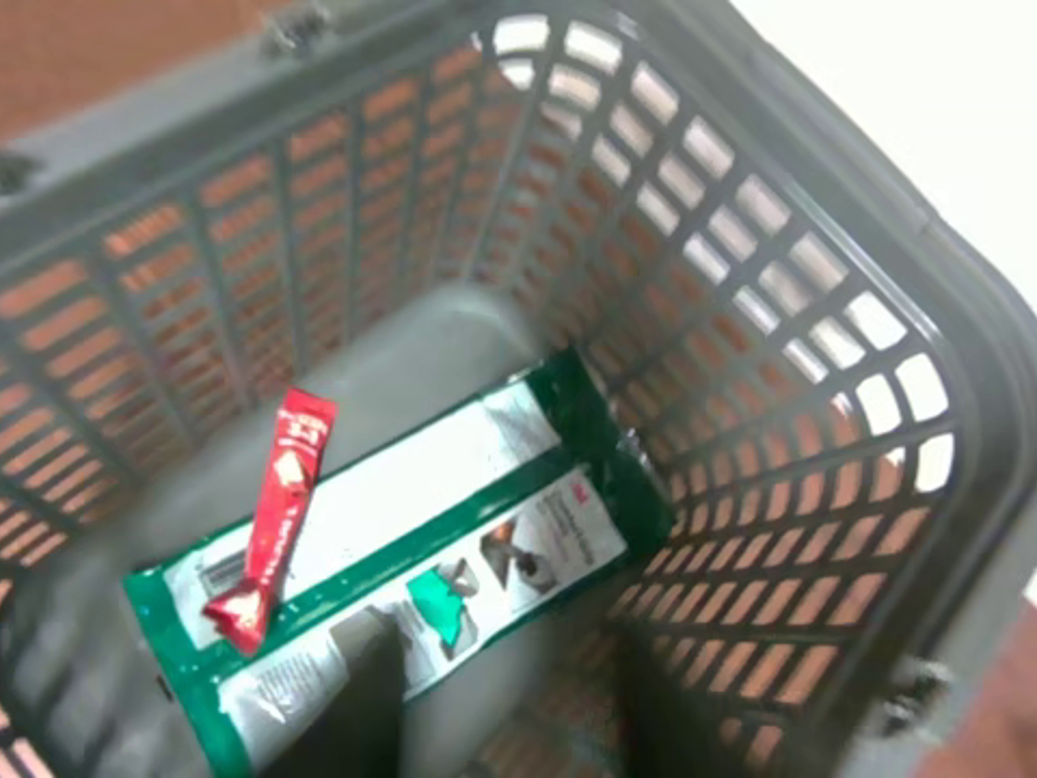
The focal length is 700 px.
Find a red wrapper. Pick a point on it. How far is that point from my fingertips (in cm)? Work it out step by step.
Where the fingertips would meet: pixel (496, 638), depth ≈ 9.5 cm
Red wrapper: pixel (243, 608), depth ≈ 37.3 cm
Ahead = object depth - fingertip depth = 37.3 - 9.5 = 27.8 cm
Right of the fingertips ≈ -13.8 cm
Down from the fingertips ≈ 8.3 cm
Straight-line distance = sqrt(ahead^2 + right^2 + down^2) = sqrt(27.8^2 + (-13.8)^2 + 8.3^2) = 32.1 cm
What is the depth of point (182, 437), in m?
0.368
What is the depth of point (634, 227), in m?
0.360
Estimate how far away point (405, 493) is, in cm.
42.3
